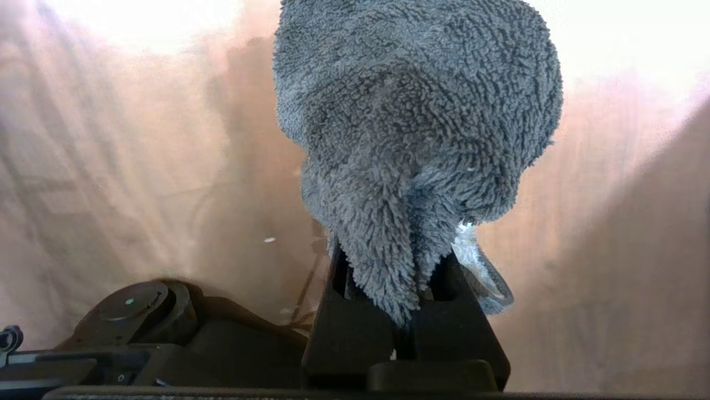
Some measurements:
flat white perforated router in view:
False.
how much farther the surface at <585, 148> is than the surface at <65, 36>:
0.077 m.
